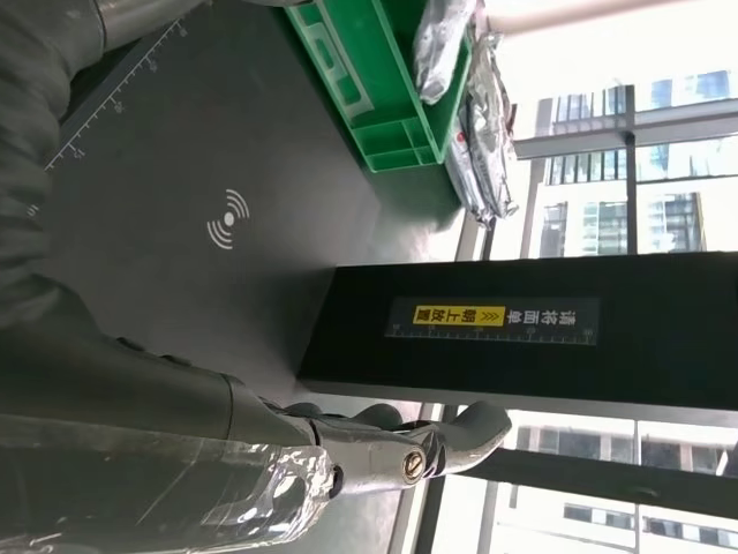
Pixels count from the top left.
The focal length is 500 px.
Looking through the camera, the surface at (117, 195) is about 35.4cm away.
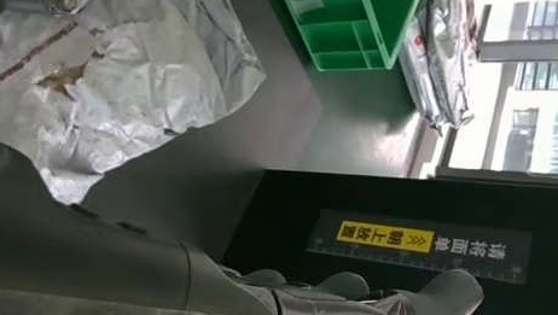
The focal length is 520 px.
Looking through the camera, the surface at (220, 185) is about 54.1cm away.
